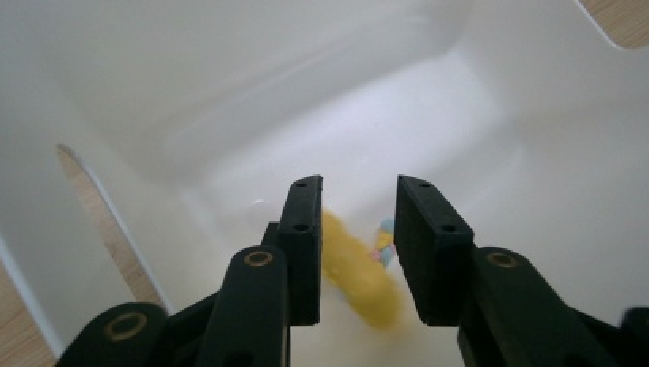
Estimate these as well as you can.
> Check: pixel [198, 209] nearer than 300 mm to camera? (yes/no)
Yes.
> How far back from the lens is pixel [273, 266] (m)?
0.069 m.
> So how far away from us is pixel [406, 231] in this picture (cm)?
9.3 cm.
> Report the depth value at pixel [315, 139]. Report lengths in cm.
23.3 cm.
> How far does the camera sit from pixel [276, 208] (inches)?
8.6 in.
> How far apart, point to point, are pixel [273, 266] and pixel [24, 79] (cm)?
10.4 cm.
